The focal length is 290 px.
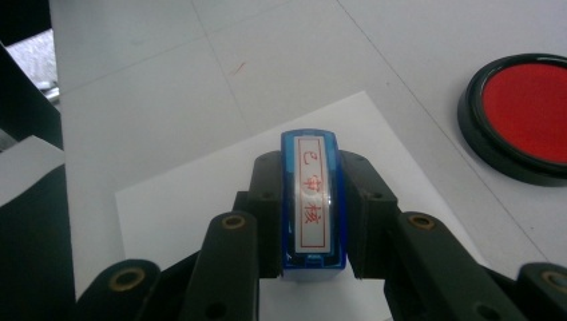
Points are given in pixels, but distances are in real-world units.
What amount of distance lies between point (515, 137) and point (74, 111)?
248 millimetres

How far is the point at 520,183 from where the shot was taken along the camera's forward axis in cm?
13.5

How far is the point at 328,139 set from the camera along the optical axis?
9.3 centimetres

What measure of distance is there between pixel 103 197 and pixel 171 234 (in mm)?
48

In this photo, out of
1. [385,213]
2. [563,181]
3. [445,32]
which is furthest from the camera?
[445,32]

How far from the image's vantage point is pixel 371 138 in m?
0.153

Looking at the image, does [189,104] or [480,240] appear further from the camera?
[189,104]

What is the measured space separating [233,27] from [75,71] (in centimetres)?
11.4

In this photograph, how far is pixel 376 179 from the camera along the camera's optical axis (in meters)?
0.084

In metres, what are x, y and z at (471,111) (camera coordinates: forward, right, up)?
(0.141, 0.093, 0.024)

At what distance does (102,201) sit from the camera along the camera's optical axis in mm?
158

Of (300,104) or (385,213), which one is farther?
(300,104)

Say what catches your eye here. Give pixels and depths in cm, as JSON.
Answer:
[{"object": "blue stamp", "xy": [310, 201], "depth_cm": 8.4}]

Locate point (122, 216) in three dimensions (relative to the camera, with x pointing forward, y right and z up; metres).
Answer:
(0.152, -0.084, -0.029)

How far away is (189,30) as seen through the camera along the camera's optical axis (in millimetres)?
204

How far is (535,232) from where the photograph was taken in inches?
4.94

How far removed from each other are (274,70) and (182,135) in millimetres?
69

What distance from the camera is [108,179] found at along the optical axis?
163 millimetres
